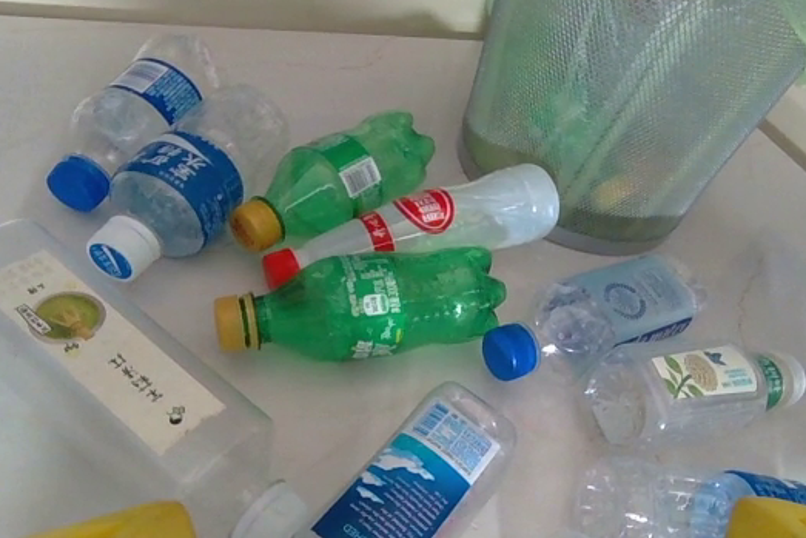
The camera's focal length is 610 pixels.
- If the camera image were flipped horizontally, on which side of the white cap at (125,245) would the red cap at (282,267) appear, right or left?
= left
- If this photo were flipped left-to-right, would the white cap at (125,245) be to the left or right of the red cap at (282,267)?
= right
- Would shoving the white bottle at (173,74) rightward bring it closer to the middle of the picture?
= yes
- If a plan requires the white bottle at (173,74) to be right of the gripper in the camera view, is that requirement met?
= no
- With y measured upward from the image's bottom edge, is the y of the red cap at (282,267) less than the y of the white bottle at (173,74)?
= yes
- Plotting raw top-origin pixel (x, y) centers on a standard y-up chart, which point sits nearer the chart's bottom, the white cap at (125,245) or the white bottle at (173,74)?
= the white bottle
